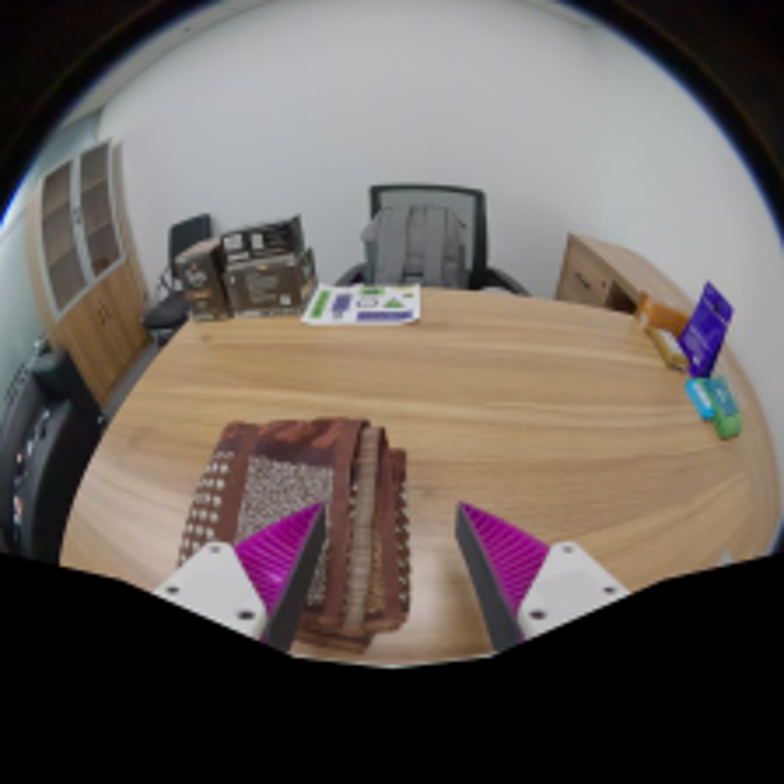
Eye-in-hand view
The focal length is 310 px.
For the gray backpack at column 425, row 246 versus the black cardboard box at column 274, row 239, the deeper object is the gray backpack.
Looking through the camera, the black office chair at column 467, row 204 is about 91.9 cm away.
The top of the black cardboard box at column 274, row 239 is 15.6 cm above the table.
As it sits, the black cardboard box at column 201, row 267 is 14.3 cm tall.
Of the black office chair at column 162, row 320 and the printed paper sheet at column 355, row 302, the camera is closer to the printed paper sheet.
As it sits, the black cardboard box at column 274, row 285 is 9.9 cm tall.
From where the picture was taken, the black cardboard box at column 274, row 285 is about 45.9 cm away.
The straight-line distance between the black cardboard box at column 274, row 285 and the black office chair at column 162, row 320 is 136.0 cm.
